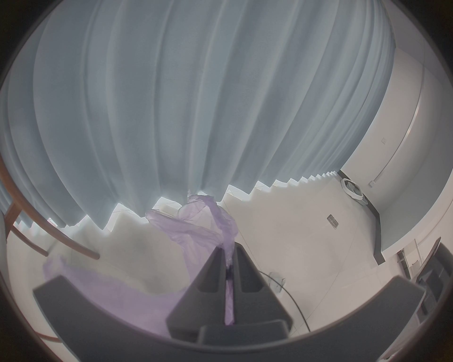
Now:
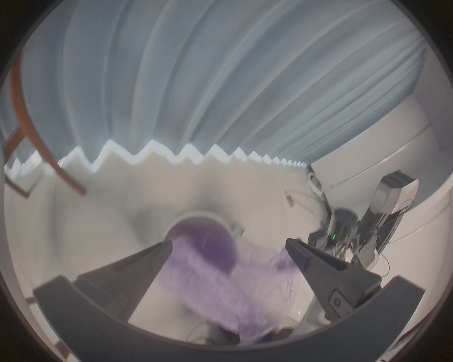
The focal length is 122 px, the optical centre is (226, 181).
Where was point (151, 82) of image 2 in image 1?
[132, 139]
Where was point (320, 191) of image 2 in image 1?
[360, 196]
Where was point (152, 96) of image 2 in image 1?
[141, 153]
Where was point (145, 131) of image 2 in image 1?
[149, 189]
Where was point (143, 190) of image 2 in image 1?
[157, 251]
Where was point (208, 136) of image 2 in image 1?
[219, 179]
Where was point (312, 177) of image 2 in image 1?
[346, 182]
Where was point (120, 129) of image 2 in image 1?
[122, 191]
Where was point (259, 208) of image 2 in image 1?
[299, 244]
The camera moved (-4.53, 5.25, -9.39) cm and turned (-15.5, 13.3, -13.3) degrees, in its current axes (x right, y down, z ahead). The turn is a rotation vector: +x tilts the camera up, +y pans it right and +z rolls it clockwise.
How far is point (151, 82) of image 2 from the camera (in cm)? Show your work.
In image 1: (132, 139)
Lens distortion: too large to triangulate
Depth by eye ~ 25.3 cm
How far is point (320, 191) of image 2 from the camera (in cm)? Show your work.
In image 1: (360, 196)
Lens distortion: too large to triangulate
Depth by eye ~ 167.3 cm
